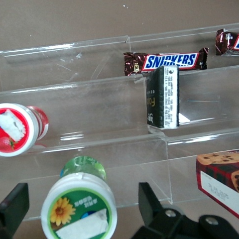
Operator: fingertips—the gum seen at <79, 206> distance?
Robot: That's about 22 millimetres.
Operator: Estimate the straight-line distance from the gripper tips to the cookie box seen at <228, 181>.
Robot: About 125 millimetres from the cookie box seen at <228, 181>.
